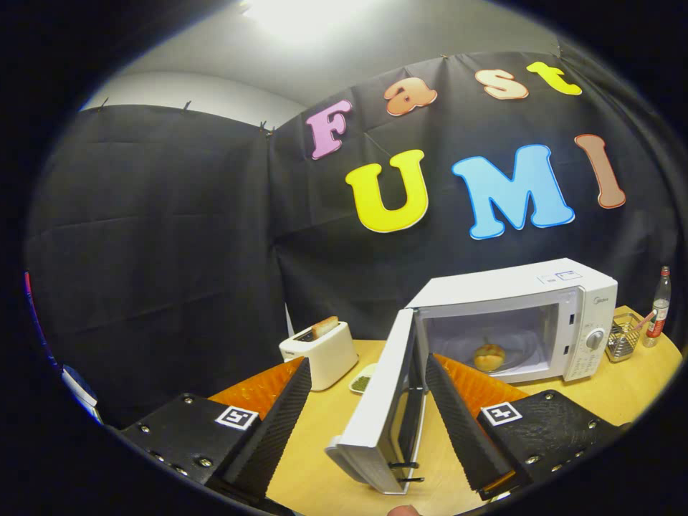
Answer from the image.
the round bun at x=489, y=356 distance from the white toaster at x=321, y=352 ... 37.8cm
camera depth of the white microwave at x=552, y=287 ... 27.1cm
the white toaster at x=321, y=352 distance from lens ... 51.9cm
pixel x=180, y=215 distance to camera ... 69.7cm
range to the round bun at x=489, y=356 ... 35.1cm
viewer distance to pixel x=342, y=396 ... 47.2cm
